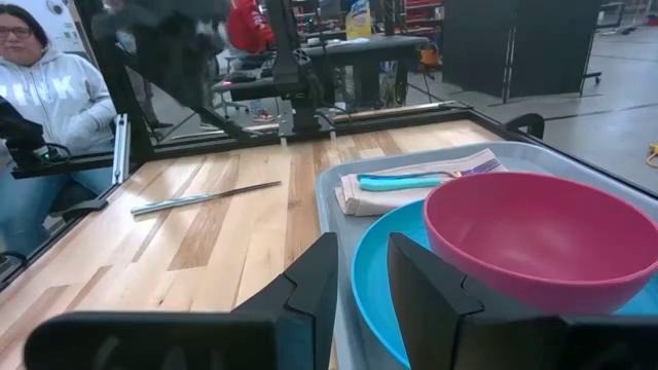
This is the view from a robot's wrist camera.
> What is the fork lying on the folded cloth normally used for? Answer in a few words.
Eating food
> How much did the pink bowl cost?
I can't tell the bowl's price from the photo.
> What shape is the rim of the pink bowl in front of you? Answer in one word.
Round
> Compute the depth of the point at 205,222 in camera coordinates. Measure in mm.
460 millimetres
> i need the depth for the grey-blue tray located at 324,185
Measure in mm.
485 millimetres
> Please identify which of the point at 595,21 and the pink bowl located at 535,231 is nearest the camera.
The pink bowl located at 535,231
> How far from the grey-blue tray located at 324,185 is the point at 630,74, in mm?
5727 millimetres
